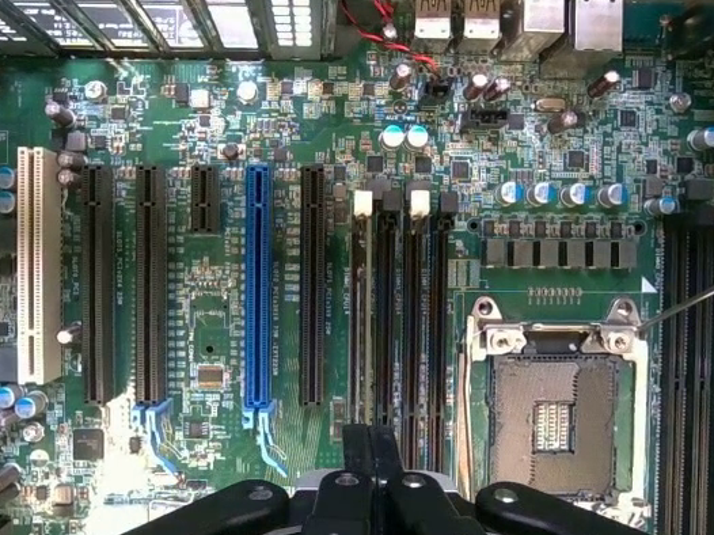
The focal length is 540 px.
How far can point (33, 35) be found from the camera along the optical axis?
0.600 feet

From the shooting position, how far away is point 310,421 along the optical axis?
20.7 cm

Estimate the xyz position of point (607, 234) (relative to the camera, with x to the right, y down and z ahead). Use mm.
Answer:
(99, -13, 216)

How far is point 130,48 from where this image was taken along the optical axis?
7.67 inches

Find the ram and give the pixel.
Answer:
(363, 312)

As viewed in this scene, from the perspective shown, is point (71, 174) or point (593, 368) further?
point (593, 368)

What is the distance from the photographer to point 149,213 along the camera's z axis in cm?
19.8

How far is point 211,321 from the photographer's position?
20.4 centimetres

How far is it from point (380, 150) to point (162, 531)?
0.158 meters

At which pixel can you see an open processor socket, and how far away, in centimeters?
(559, 414), 21.3 centimeters

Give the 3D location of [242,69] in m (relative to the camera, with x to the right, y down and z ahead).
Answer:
(-0.044, -0.076, 0.205)

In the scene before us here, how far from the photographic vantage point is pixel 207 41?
7.53 inches

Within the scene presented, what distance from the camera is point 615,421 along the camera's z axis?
8.50 inches

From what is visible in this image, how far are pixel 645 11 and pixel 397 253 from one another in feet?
0.424

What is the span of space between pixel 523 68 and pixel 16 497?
0.851 ft

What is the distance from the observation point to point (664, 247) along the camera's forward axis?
0.217 metres

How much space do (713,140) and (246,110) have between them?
180mm

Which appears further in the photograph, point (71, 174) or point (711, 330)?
point (711, 330)
